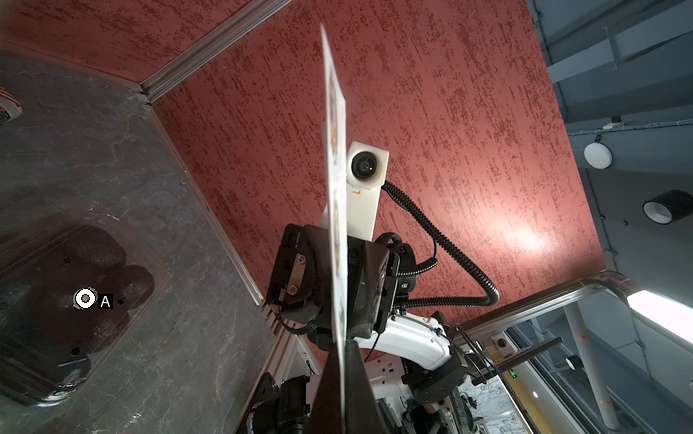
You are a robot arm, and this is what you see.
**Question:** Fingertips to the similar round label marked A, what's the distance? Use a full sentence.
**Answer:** The distance separating the similar round label marked A from the fingertips is 34.7 cm.

